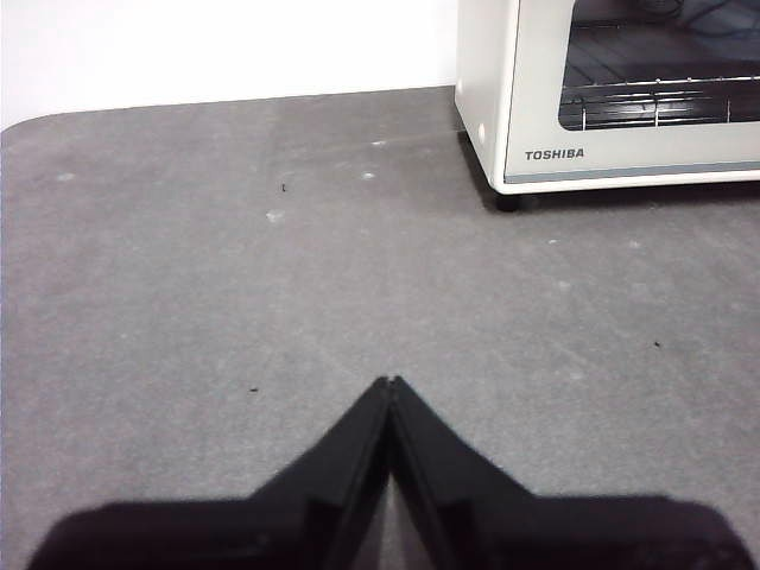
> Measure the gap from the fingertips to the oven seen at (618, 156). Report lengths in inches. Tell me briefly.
My estimate: 12.9 in.
